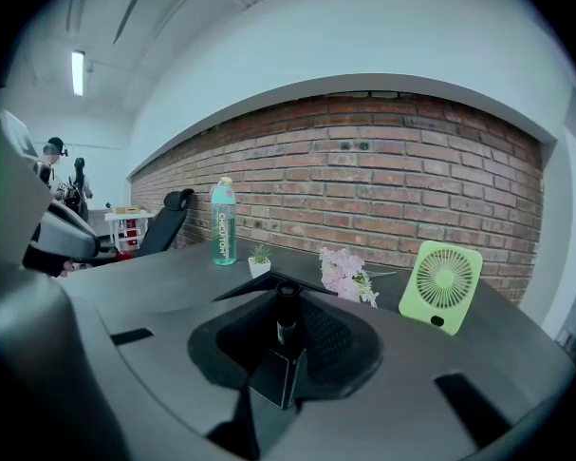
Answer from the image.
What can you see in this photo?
A bottle, a small potted plant, pink flowers, a green fan, a black chair and a brick wall are in view.
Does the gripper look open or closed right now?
It's hard to tell from this view whether the gripper is open or closed.
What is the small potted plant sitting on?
On the dark tabletop
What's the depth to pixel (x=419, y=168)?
379 millimeters
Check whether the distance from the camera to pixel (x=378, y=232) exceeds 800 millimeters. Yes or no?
No
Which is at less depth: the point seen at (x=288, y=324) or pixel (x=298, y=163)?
The point seen at (x=288, y=324)
